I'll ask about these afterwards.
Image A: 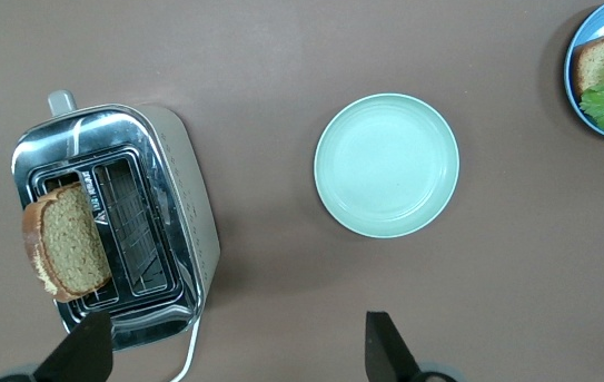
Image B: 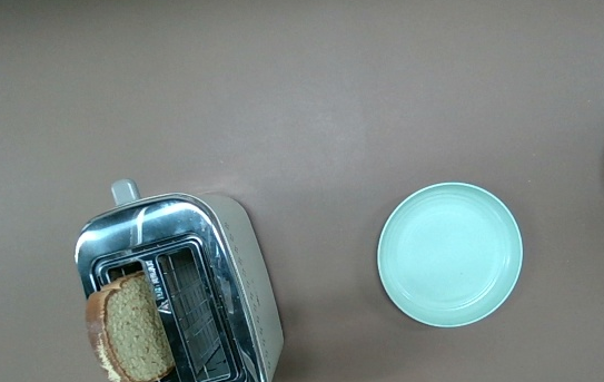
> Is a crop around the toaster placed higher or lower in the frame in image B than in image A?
lower
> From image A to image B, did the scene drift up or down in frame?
down
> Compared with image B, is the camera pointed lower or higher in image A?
lower
